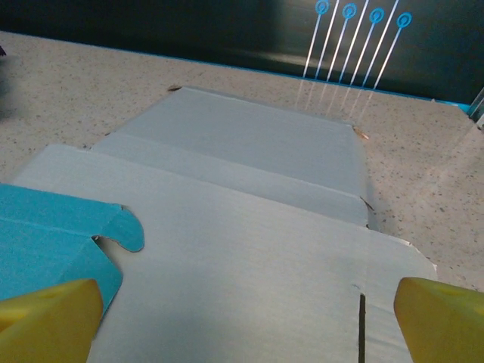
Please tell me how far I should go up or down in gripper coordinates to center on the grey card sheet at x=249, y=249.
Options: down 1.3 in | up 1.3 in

down 1.3 in

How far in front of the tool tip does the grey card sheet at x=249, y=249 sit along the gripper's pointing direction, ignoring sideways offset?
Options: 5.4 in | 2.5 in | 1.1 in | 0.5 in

2.5 in

